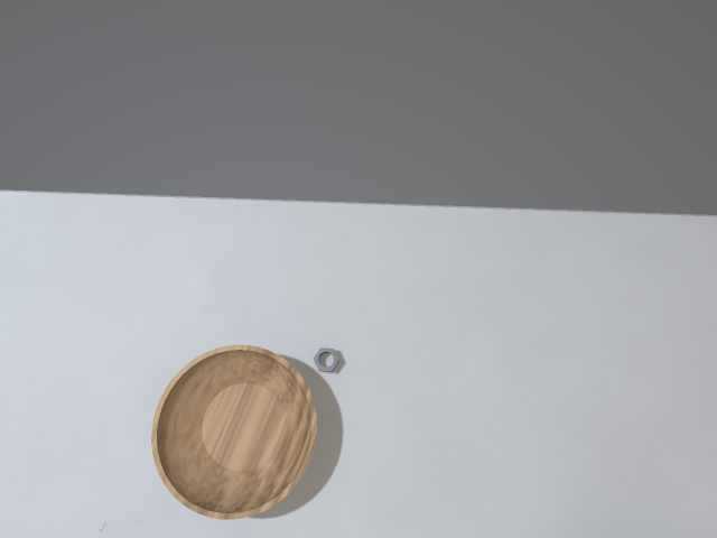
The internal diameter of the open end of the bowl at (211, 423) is 8.0 centimetres.
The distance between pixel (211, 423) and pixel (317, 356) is 6.9 centimetres.
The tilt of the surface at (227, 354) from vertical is 33 degrees.
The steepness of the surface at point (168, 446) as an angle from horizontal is 54 degrees.
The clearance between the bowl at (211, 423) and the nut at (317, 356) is 1.5 centimetres.
